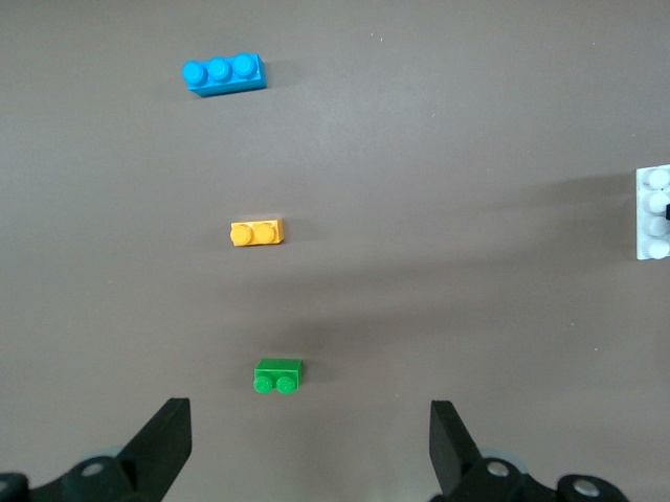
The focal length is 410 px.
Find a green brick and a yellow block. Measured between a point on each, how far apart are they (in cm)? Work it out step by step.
Green brick: pixel (277, 375), depth ≈ 57.6 cm
Yellow block: pixel (257, 232), depth ≈ 53.5 cm
Offset across the image ≈ 20.3 cm
Depth offset = 57.6 - 53.5 = 4.1 cm
Straight-line distance = √(offset across the image² + depth offset²) = √(20.3² + 4.1²) = 20.7 cm
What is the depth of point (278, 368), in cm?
58.3
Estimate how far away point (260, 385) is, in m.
0.568
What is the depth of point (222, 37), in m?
0.532
